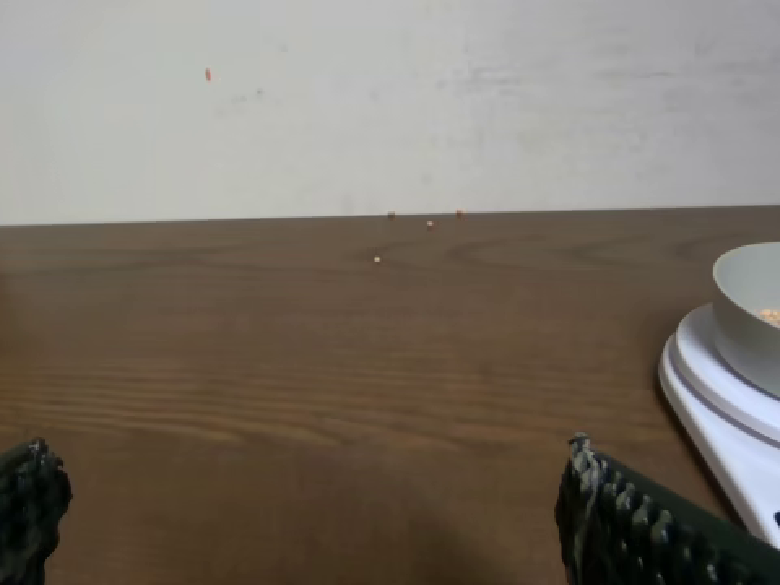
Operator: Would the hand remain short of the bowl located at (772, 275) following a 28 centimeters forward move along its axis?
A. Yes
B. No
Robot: B
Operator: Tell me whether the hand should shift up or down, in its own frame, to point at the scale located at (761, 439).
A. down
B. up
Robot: A
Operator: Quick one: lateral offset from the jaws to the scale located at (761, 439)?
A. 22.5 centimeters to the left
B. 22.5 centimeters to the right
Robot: B
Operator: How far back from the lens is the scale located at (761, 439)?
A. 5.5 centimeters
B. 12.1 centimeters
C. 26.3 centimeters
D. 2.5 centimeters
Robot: C
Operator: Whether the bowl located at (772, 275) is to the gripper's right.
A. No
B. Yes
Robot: B
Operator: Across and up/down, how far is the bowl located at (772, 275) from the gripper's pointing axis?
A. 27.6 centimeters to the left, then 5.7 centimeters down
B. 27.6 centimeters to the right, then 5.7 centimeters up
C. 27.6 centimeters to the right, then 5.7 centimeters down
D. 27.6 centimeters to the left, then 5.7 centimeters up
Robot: C
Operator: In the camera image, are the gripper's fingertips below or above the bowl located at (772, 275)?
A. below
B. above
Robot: A
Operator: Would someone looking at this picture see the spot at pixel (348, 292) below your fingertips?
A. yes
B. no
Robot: B
